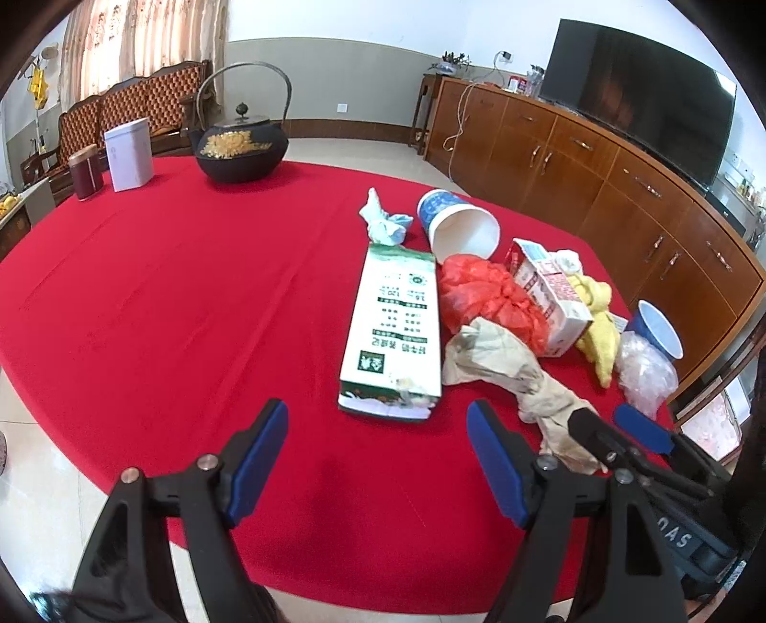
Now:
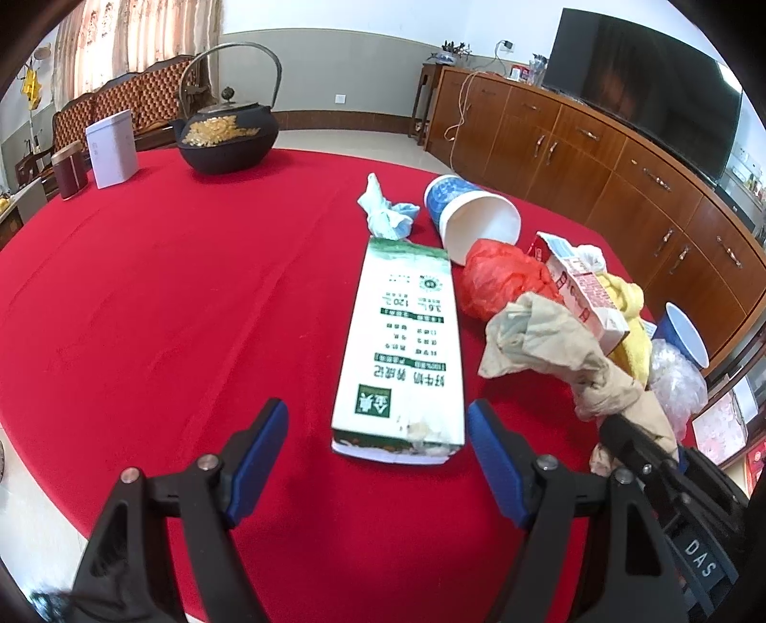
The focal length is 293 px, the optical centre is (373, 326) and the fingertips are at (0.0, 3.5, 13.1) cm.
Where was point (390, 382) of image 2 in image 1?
[384, 349]
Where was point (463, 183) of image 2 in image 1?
[451, 197]
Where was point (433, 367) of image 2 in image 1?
[417, 340]
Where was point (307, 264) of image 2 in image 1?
[316, 265]
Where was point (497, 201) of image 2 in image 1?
[479, 212]
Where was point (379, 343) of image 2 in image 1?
[376, 322]
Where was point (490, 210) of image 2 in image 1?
[475, 220]
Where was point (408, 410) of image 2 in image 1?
[397, 369]
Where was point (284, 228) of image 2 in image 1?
[295, 234]
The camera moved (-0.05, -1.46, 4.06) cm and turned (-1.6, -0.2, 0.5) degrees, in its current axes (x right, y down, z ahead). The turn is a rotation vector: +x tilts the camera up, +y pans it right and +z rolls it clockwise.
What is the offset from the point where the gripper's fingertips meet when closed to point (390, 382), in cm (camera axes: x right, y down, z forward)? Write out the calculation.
Match in image 1: (384, 349)
Lens distortion: small
Corrected for the turn = (384, 349) rotated by (1.6, 0.2, -0.5) degrees = (385, 341)
Shift in y = 341 − 382 = -41 px
Pixels from centre = 341 − 326 = 15 px
Depth = (focal length × move down − pixels from centre × move ahead) ÷ shift = (293 × (-1.46) − 15 × 4.06) ÷ (-41) = (-427.78 − 60.9) ÷ (-41) = -488.68 ÷ (-41) = 11.9 cm
Right of the camera = (x − centre x) × depth ÷ focal length = (390 − 373) × 11.9 ÷ 293 = 0.7 cm
Down from the camera = (y − centre y) × depth ÷ focal length = (382 − 326) × 11.9 ÷ 293 = 2.3 cm
Offset = (right, down, depth) − fingertips = (0.7, 2.3, 11.9) − (0.0, 3.5, 13.1) = (0.7, -1.2, -1.2) cm
Would closing now pinch that exact spot? maybe
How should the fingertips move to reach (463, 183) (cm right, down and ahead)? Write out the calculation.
Match in image 1: (451, 197)
Lens distortion: too large to triangulate
Depth by eye ≈ 22.7 cm
Right of the camera ≈ 7.9 cm
Down from the camera ≈ -12.5 cm
Offset = (right, down, depth) − fingertips = (7.9, -12.5, 22.7) − (0.0, 3.5, 13.1) = (7.9, -16.0, 9.6) cm
Would closing now pinch that exact spot? no
